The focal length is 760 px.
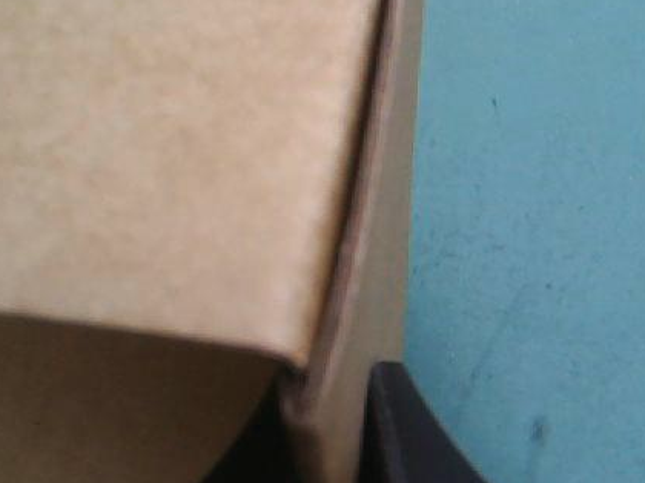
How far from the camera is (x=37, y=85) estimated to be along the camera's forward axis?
92 millimetres

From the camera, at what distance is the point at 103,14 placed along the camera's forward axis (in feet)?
0.321

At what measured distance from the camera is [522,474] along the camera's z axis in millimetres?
297

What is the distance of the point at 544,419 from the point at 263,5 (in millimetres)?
247

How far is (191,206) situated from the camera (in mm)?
80

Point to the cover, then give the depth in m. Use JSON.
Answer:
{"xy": [105, 85], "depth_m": 0.091}

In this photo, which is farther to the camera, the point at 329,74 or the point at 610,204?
the point at 610,204

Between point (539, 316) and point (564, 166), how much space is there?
0.068 m

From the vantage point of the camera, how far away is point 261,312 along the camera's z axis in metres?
0.073

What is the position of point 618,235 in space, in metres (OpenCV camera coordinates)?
(0.124, -0.003, 0.318)

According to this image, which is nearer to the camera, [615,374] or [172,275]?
[172,275]

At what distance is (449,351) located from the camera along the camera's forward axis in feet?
1.025

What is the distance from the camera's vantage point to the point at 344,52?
0.301 feet

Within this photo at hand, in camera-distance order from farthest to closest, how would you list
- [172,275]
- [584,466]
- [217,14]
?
[584,466], [217,14], [172,275]

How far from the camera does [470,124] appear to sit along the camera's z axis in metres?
0.339

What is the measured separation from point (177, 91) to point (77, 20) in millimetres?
19

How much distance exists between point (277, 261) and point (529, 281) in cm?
25.8

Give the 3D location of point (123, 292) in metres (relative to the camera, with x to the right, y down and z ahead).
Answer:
(-0.019, 0.005, 0.074)
